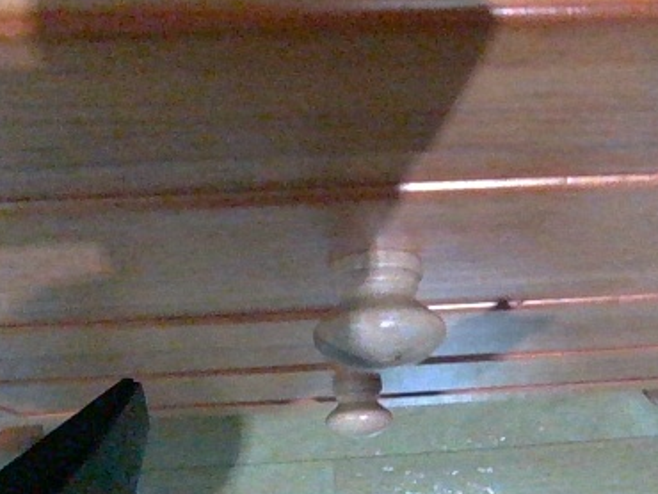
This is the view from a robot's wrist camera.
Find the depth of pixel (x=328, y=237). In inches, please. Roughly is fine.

About 4 inches

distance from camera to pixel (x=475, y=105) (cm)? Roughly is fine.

About 8 centimeters

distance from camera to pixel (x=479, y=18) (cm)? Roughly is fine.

About 7 centimeters

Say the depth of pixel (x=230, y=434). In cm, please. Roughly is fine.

About 40 centimeters

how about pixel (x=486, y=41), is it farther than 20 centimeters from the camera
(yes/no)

No

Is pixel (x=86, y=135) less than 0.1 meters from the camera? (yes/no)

Yes

